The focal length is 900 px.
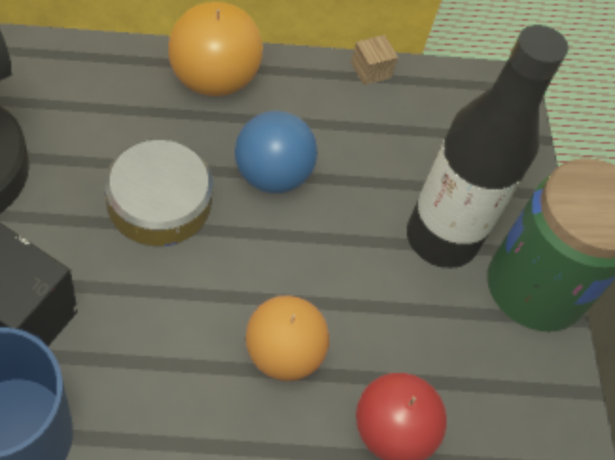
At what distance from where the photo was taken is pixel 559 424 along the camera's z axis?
0.678 metres

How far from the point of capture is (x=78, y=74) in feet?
2.560

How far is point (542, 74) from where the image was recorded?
0.552m

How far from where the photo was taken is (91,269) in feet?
2.251

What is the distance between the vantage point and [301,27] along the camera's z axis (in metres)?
1.303

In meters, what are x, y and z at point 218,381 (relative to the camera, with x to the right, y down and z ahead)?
(-0.065, 0.109, 0.656)

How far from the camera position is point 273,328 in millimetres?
626

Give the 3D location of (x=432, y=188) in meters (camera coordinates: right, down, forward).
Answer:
(0.091, -0.031, 0.673)

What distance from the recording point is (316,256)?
72.0 centimetres

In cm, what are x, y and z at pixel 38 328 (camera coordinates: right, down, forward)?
(-18.6, 6.9, 61.4)

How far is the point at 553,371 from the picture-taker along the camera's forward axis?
27.52 inches

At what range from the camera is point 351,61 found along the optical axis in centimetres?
82.8
